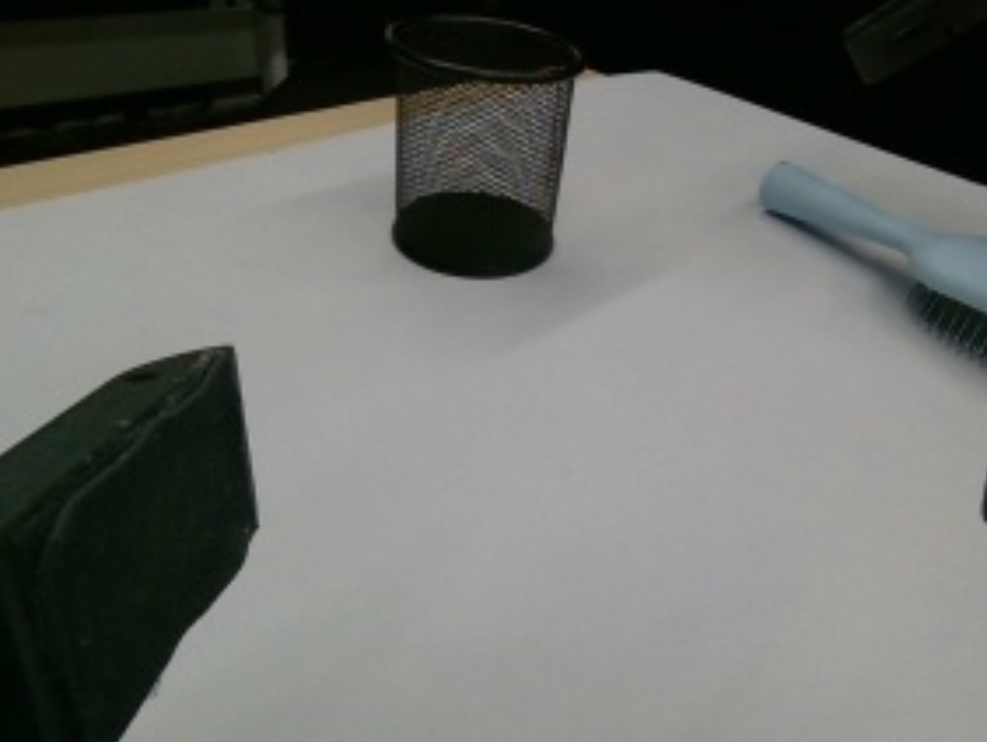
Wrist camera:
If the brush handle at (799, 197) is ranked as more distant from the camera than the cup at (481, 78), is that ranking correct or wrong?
correct
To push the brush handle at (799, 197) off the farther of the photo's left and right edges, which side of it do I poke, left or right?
right
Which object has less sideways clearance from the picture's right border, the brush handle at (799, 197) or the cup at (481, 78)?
the brush handle
